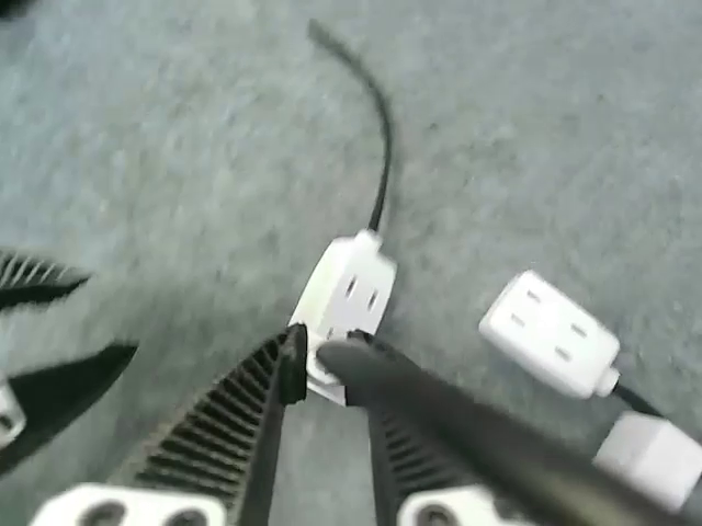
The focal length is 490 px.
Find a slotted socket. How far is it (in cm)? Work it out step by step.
Position in the image: (543, 334)
Edges: (498, 297), (614, 384)
Span in pixels = √((614 - 498)² + (384 - 297)²) = 145 px
Real span ≈ 5.7 cm
Distance = focal length × real span / span in pixels = 490 × 5.7 / 145 = 19.3 cm
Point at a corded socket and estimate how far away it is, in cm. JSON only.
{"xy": [349, 294], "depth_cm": 19.4}
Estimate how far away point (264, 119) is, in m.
0.240
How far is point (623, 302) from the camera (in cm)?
22.5
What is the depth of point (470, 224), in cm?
23.1
